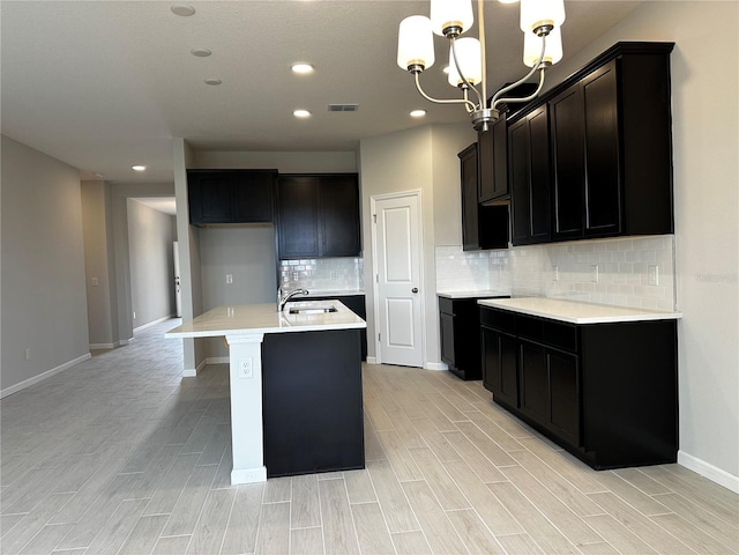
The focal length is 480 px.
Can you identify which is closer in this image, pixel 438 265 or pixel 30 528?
pixel 30 528

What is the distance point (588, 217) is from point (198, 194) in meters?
4.62

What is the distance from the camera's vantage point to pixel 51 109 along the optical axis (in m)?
4.57

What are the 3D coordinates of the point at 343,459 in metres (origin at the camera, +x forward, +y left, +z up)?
(2.96, 0.16, -1.12)

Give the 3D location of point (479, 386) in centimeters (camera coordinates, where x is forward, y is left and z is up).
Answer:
(482, -111, -110)

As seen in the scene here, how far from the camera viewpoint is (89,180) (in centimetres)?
827

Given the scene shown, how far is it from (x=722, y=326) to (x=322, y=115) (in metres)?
3.99

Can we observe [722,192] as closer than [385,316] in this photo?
Yes

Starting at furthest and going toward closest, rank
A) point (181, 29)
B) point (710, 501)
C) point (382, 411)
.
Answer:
point (382, 411)
point (181, 29)
point (710, 501)

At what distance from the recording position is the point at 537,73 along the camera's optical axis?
427 cm

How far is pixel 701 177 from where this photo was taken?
262 centimetres

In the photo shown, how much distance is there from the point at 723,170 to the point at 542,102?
136cm

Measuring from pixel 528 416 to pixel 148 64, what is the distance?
3.89 meters

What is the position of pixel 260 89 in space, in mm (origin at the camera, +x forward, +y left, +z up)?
(4281, 973, 1673)

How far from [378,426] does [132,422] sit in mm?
2111

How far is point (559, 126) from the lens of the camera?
129 inches

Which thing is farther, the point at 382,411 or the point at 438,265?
the point at 438,265

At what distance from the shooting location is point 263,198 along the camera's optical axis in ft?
20.2

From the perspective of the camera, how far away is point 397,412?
408cm

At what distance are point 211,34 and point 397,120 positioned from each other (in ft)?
8.29

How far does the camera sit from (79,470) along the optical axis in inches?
123

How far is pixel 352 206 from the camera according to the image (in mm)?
6488

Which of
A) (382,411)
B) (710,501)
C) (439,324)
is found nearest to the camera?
(710,501)
